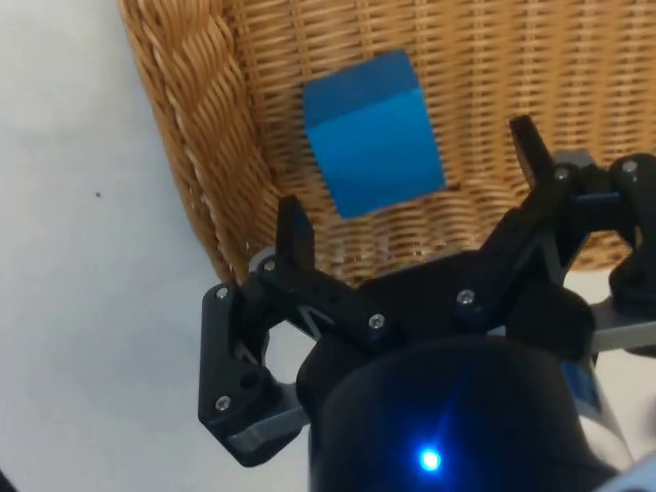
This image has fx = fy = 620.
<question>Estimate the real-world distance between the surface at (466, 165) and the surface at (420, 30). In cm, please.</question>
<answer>approximately 7.7 centimeters</answer>
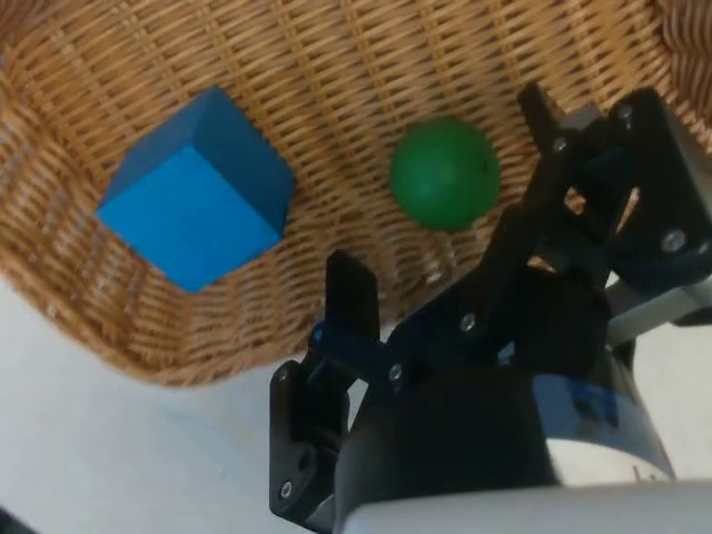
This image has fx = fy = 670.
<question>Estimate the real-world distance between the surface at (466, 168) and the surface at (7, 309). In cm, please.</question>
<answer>approximately 27.0 centimeters</answer>
